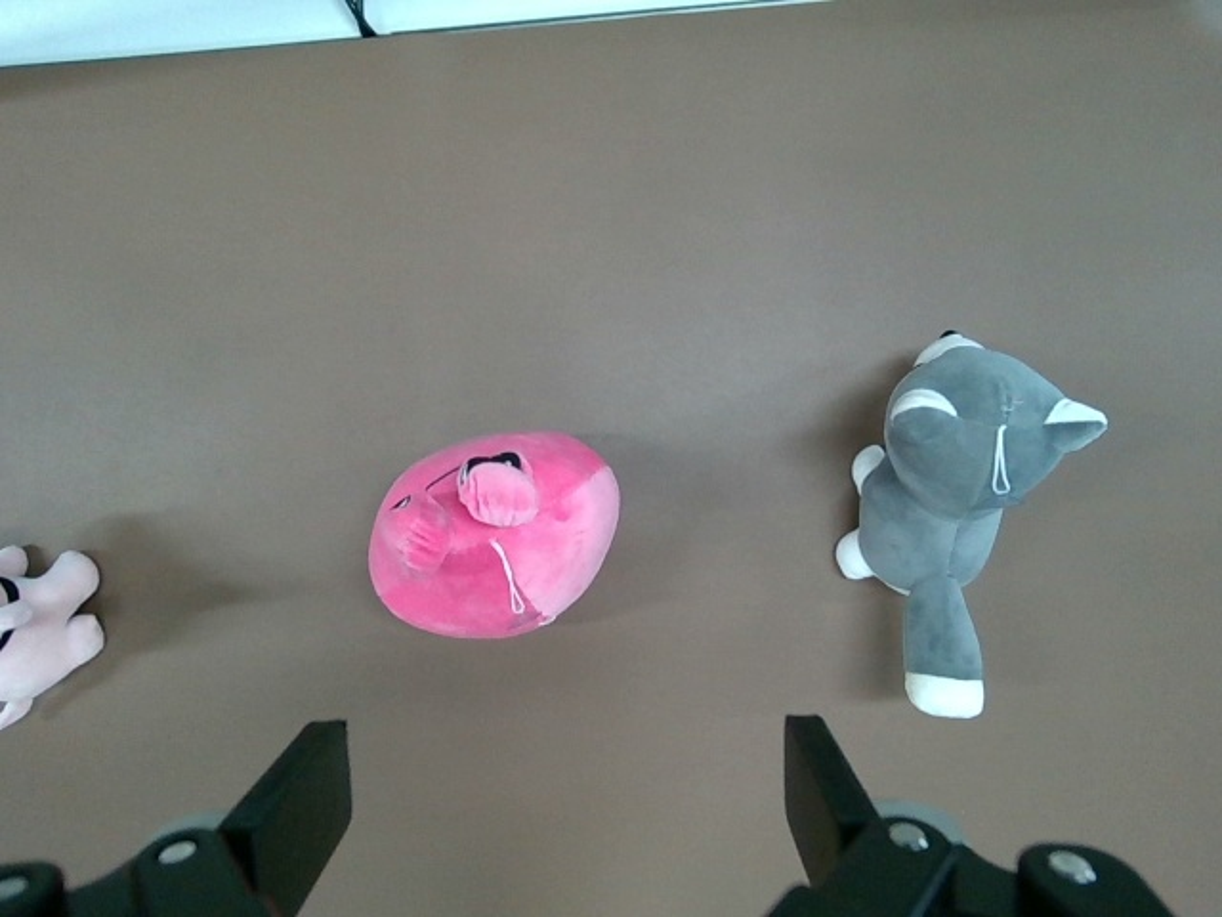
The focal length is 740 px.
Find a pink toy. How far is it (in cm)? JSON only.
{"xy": [493, 530], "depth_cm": 47.2}
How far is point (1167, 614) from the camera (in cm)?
62.8
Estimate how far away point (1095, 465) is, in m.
0.63
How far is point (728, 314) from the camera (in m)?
0.62
